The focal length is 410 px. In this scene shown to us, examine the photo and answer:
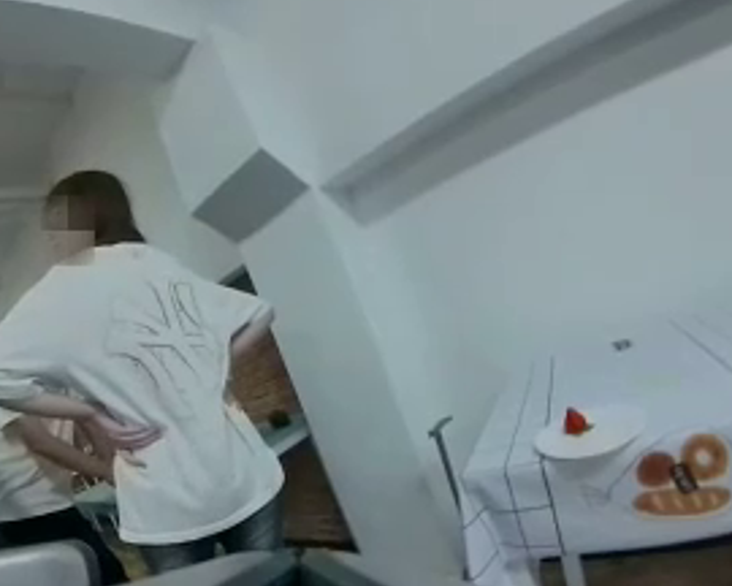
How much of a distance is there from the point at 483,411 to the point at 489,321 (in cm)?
27.9

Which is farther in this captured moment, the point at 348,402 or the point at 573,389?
the point at 348,402

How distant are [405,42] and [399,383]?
0.966 metres

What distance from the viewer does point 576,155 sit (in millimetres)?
1010

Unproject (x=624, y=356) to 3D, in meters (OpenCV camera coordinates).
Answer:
(0.535, 0.118, 0.782)

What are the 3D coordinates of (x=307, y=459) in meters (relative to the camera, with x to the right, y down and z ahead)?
(-0.242, 0.720, 1.658)

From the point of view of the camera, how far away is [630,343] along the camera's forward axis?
860 millimetres

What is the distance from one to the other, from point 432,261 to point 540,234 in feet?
1.056

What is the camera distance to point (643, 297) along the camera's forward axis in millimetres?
964

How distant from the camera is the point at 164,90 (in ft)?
4.231

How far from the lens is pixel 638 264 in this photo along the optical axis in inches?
37.92

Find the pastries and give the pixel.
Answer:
[689, 465]

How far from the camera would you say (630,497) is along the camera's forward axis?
430 mm

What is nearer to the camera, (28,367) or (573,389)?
(28,367)

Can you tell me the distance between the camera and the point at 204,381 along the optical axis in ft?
2.462

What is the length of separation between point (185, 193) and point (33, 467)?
40.86 inches

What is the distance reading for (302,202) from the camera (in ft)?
4.115

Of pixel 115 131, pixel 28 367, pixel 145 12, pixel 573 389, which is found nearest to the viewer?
pixel 28 367
